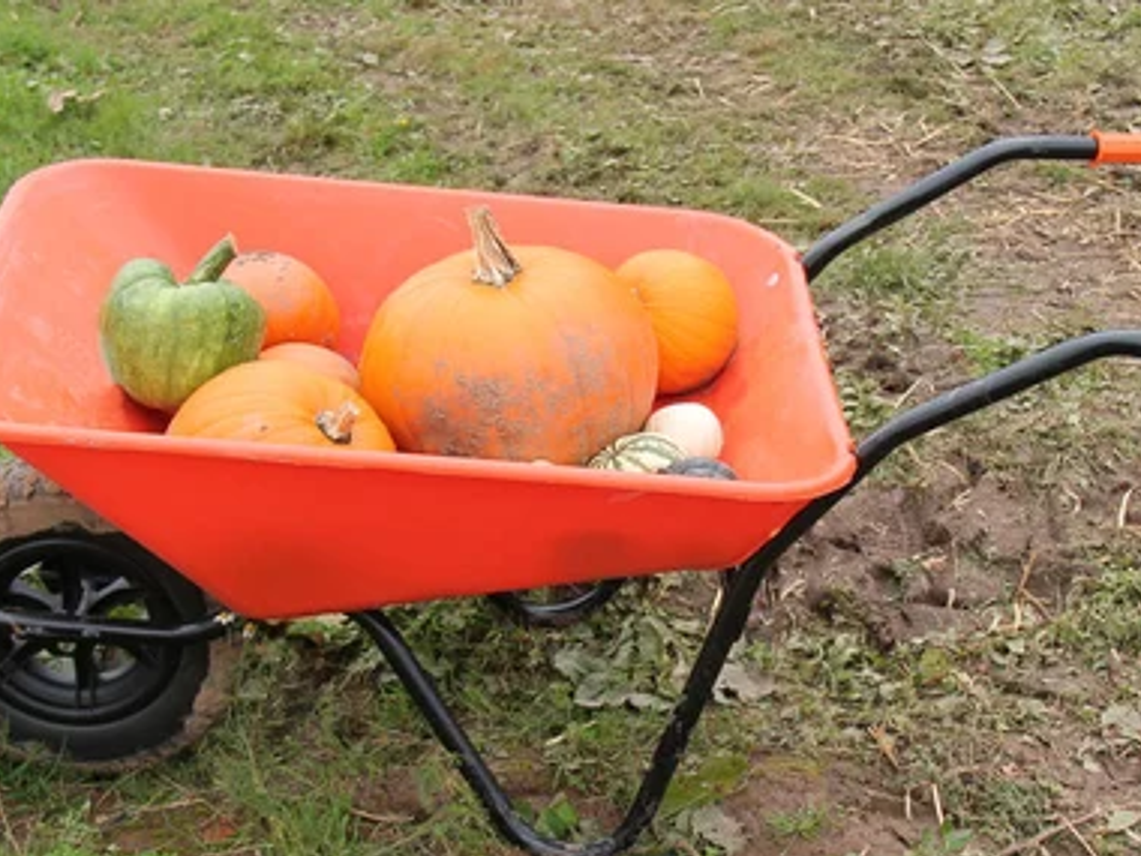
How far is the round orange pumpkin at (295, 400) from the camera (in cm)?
220.5
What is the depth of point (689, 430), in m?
2.504
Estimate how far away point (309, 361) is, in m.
2.484
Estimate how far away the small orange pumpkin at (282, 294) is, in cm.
256.4
